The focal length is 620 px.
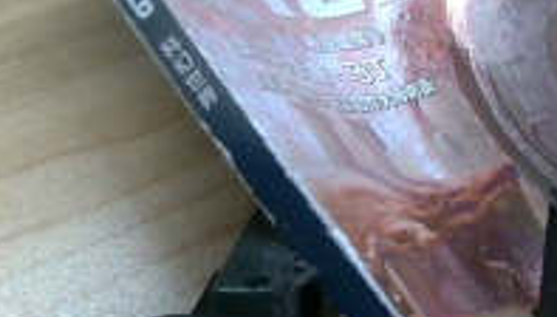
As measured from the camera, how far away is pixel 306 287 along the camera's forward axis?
0.079 m

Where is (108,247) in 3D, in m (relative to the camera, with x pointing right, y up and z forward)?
(-0.030, -0.016, 0.117)

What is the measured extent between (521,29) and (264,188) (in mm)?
87

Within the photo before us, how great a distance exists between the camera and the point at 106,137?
131 millimetres

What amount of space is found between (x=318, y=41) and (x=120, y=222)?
0.167ft

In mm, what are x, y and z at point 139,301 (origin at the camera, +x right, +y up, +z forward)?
(-24, -25, 112)

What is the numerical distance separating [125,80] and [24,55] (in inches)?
0.84

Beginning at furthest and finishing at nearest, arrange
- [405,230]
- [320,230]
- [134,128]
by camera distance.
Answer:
[134,128], [405,230], [320,230]

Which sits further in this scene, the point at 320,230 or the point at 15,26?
the point at 15,26

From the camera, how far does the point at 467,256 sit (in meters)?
0.099

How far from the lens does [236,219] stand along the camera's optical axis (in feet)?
0.404

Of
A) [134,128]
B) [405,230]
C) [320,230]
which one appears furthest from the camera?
[134,128]

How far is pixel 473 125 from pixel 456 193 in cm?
2.0

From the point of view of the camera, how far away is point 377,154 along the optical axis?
0.353 ft

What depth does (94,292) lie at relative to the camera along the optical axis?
0.112 m

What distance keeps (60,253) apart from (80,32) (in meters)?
0.055

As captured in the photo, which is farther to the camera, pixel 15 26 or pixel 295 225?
pixel 15 26

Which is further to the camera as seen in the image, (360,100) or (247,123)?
(360,100)

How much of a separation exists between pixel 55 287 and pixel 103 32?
6.2 cm

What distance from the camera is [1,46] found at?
0.141m

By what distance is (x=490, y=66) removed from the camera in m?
0.132

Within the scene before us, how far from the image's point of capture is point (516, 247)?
0.102 m

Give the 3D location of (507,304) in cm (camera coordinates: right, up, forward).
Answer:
(3.7, -2.4, 9.4)
